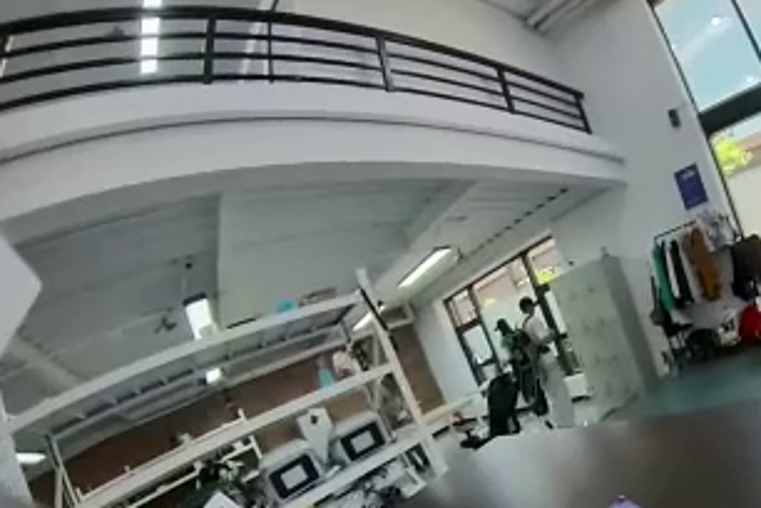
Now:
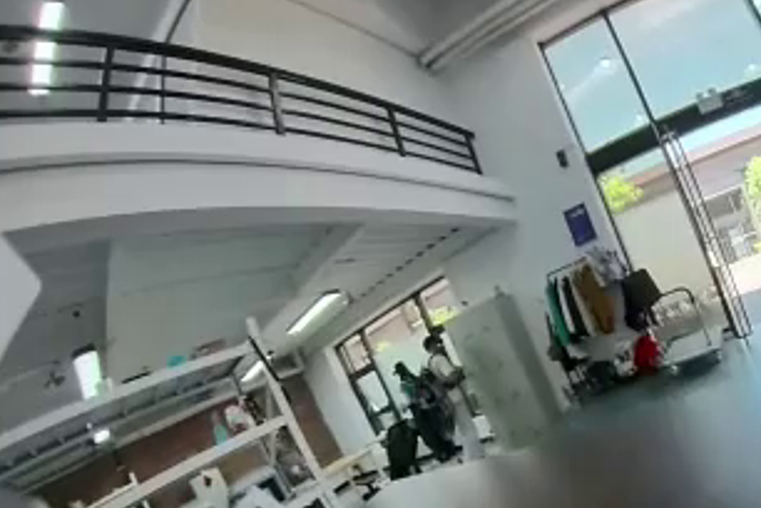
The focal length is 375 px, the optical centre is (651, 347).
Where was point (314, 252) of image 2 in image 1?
[426, 209]
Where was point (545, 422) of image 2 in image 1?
[643, 386]
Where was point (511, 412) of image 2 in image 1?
[610, 373]
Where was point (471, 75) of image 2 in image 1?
[579, 35]
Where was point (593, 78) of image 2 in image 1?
[706, 35]
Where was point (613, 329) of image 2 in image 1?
[718, 297]
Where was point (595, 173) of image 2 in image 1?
[708, 133]
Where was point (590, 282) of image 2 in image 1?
[699, 246]
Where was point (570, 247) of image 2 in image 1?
[680, 210]
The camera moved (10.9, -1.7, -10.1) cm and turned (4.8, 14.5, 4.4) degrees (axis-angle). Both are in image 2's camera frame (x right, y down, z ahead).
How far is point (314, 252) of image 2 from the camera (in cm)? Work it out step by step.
Match in image 1: (426, 209)
Lens distortion: too large to triangulate
Depth by eye ≈ 276.7 cm
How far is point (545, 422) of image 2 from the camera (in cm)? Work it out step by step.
Match in image 1: (643, 386)
Lens distortion: small
With the camera's turn undone = (643, 386) rotated by (-4.8, -14.5, -4.4) degrees = (549, 425)
Disparity in x = 549 - 545 = 4 px, too small to triangulate
Depth by eye ≈ 447.9 cm
